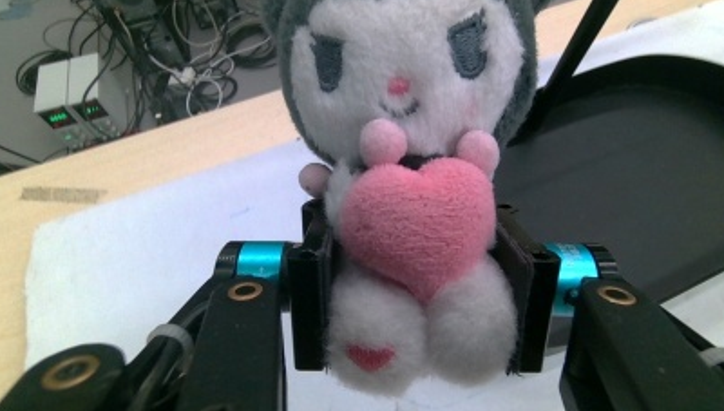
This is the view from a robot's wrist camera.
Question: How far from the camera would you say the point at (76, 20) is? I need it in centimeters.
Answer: That's 154.8cm.

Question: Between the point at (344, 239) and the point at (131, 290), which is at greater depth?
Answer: Farther: the point at (131, 290)

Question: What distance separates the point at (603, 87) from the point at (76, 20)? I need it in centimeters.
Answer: About 191.2cm apart.

